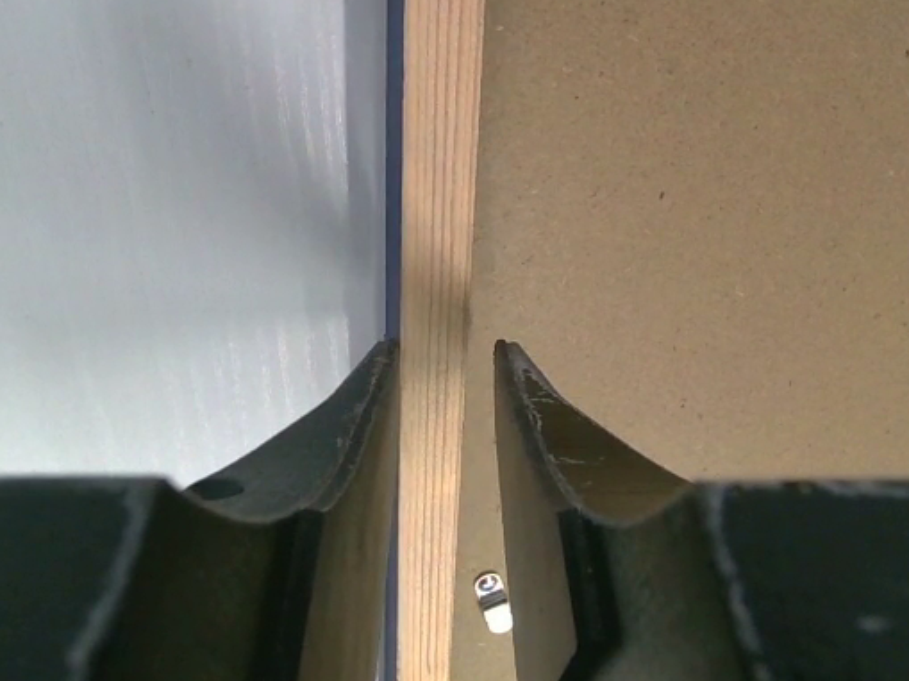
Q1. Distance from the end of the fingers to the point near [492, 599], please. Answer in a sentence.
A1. The point near [492, 599] is located 3.0 inches from the end effector's fingertips.

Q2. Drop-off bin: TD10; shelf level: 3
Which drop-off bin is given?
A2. The drop-off bin is TD10.

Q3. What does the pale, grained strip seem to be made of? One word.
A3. Wood

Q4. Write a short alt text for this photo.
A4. A dark two-fingered gripper hovers over a pale strip between a whitish surface and a brown board.

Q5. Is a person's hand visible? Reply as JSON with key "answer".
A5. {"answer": "no"}

